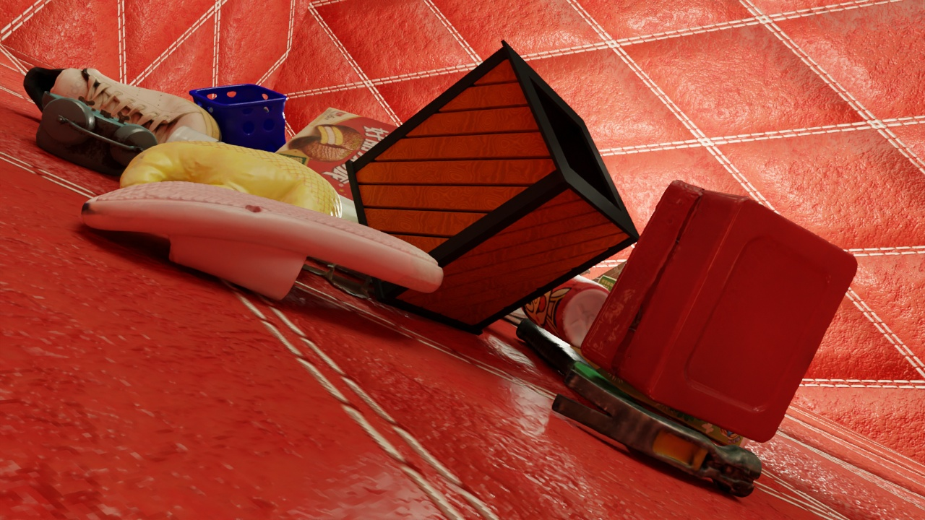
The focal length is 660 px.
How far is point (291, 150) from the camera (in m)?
0.593
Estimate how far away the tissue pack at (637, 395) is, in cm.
65.4
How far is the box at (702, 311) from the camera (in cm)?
48.9
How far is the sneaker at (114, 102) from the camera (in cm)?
68.8
